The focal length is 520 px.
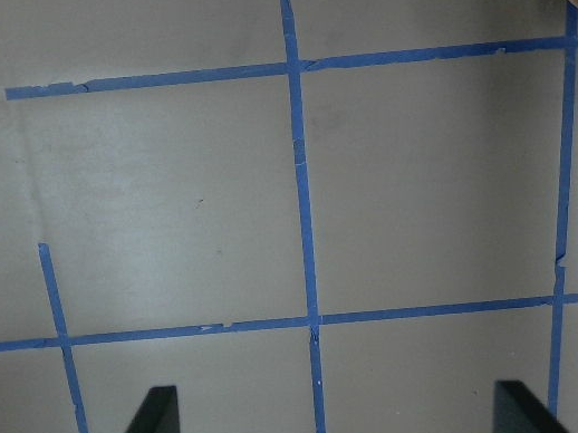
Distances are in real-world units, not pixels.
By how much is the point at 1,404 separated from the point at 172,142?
0.32 meters

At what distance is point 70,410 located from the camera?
1.731ft

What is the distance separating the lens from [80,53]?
0.43 metres

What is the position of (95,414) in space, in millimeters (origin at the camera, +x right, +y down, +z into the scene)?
(-197, 202, 531)

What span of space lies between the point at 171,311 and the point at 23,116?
0.22 m

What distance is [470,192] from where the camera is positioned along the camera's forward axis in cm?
46.8

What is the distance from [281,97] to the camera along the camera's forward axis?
1.458 feet

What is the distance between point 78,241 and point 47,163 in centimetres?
7.5

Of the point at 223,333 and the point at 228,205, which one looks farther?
the point at 223,333

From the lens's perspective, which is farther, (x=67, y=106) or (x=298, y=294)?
(x=298, y=294)

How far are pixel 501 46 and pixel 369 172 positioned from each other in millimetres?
152

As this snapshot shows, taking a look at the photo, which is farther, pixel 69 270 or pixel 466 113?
pixel 69 270

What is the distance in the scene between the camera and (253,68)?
438 mm

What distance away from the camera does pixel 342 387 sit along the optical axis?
526 mm

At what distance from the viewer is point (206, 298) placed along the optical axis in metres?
0.49

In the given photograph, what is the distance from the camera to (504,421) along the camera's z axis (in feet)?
0.45

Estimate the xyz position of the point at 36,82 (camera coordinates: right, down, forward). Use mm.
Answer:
(-215, -115, 441)

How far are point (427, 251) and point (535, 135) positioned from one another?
139 mm

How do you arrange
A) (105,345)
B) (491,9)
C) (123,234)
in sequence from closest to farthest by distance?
(491,9) < (123,234) < (105,345)

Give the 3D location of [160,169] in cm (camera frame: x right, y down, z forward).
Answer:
(-11.4, -4.2, 46.1)

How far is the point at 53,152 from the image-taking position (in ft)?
1.50

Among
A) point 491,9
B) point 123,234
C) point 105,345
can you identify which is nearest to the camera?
point 491,9

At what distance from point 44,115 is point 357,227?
293 mm
